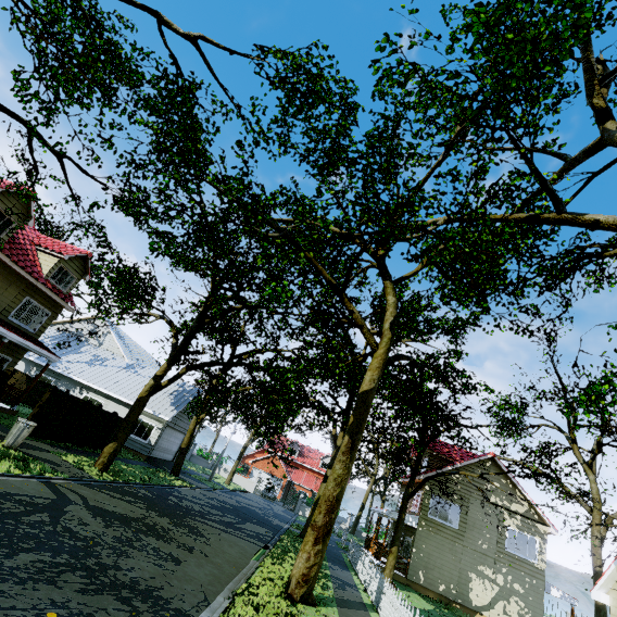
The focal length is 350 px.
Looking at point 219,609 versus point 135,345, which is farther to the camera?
point 135,345

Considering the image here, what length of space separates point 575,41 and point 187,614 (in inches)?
634

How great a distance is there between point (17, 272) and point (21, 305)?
2.17m

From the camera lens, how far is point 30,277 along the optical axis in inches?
713

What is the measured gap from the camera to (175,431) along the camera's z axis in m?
30.3

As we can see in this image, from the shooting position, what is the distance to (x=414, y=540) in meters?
23.2

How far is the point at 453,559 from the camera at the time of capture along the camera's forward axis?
894 inches

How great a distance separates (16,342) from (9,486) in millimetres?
10470

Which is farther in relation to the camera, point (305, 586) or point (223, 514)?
point (223, 514)

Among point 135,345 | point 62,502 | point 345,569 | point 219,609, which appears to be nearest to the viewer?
point 219,609

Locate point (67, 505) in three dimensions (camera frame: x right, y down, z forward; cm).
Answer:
(-654, 534, 976)

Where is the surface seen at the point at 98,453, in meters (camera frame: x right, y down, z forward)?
(-11.95, 8.20, 20.27)

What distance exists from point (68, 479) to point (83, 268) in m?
13.6

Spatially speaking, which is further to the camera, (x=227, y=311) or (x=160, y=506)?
(x=227, y=311)

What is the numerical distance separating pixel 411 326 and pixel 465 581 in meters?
16.4

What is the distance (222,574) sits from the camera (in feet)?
32.6

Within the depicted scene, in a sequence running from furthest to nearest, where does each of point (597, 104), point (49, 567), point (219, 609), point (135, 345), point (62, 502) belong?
point (135, 345) → point (597, 104) → point (62, 502) → point (219, 609) → point (49, 567)

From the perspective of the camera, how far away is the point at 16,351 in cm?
1934

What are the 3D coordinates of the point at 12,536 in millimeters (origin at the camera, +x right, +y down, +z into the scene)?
(-5510, 4221, 6713)

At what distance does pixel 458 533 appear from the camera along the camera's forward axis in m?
23.4

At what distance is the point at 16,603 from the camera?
494cm

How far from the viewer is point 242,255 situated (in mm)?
15308

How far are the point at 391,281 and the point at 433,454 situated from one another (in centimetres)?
1698
